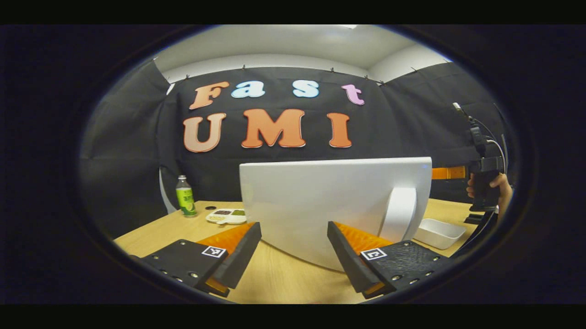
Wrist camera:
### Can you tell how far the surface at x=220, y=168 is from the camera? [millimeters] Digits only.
830

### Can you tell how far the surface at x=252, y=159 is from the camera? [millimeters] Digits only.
828

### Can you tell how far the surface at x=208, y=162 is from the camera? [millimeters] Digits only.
830

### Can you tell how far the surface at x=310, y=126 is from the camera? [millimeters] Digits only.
820

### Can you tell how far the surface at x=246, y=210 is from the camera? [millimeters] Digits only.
348

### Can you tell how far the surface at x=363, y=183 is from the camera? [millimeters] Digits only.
144

